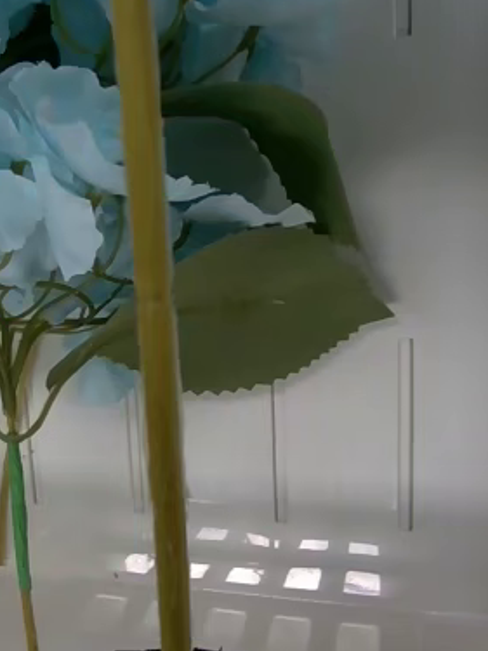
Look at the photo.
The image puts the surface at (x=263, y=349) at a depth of 9.5 inches.
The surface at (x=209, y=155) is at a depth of 9.6 inches.
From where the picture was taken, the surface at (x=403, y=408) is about 10.0 inches away.
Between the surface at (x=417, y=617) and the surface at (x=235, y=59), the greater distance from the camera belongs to the surface at (x=417, y=617).
